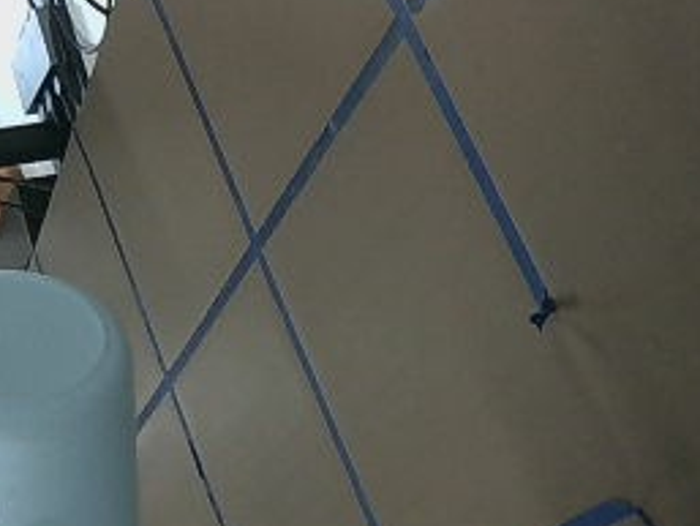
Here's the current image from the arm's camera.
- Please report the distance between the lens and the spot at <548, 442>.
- I'd estimate 57.7cm.
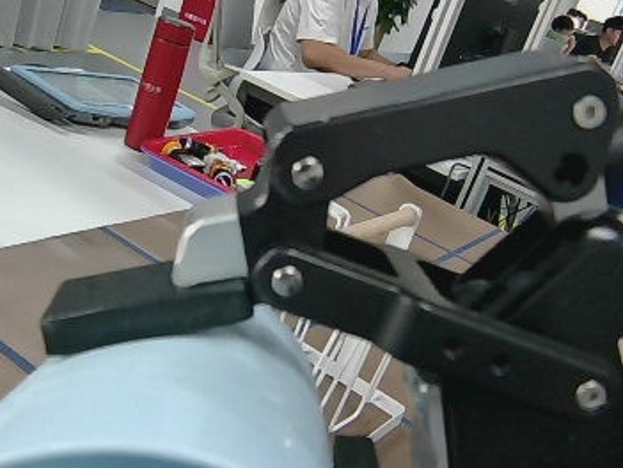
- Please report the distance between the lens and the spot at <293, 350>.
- I'd estimate 17.2cm.
